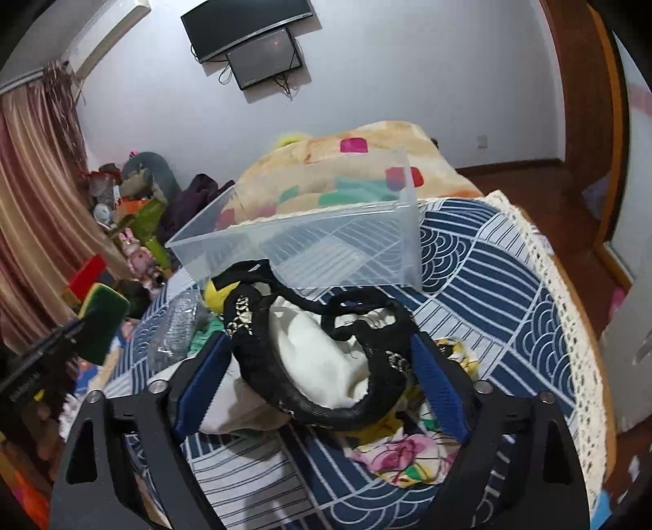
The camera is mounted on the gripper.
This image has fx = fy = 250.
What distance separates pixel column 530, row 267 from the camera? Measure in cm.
It's about 15.3 centimeters away.
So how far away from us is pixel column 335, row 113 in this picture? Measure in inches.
I'd say 51.5 inches.
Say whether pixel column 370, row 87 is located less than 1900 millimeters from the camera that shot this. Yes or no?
yes
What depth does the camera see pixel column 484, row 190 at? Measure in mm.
Depth: 1320 millimeters.
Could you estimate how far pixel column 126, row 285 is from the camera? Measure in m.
Roughly 0.711 meters from the viewpoint.
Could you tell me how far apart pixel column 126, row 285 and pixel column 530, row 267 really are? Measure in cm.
My estimate is 103.2 centimeters.
